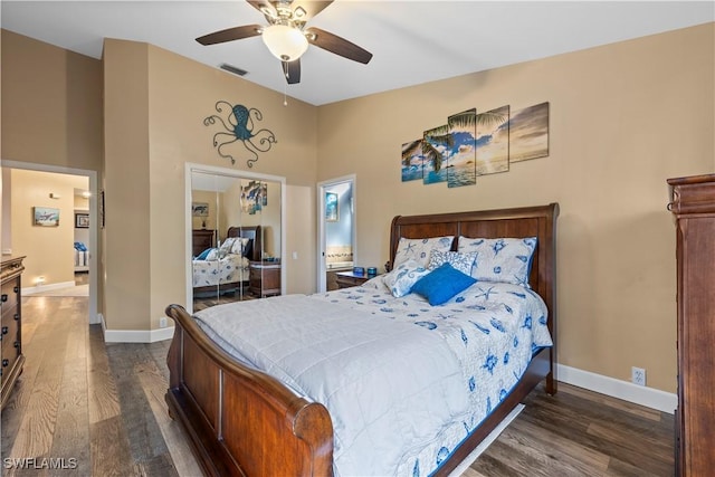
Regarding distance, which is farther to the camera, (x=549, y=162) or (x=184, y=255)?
(x=184, y=255)

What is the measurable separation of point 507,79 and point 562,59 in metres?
0.45

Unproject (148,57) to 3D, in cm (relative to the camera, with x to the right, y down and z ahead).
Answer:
(-243, -210, 369)

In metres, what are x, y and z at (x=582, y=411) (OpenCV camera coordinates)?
(1.65, 1.27, 2.33)

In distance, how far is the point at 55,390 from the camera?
8.46 feet

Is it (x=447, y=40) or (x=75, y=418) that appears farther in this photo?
(x=447, y=40)

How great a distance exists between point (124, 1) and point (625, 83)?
436 cm

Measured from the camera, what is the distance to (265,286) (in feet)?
16.0

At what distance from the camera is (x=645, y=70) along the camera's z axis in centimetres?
242

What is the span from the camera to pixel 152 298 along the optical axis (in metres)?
3.78

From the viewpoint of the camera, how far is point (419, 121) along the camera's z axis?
3.81m

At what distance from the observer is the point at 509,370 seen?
79.5 inches

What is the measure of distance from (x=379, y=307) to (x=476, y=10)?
8.06ft

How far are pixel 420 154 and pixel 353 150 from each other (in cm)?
120

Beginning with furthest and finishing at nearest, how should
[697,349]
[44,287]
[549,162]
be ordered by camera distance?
1. [44,287]
2. [549,162]
3. [697,349]

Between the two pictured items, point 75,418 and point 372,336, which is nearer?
point 372,336

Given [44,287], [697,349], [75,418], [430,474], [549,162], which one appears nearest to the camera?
[697,349]

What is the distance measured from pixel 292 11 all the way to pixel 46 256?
8.81m

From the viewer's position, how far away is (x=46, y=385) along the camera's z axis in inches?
104

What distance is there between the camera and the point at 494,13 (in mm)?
2535

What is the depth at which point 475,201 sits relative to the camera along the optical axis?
10.9 ft

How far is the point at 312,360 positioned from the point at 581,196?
265 cm

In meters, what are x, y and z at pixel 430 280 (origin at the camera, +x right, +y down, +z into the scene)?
(0.58, 0.34, 2.52)
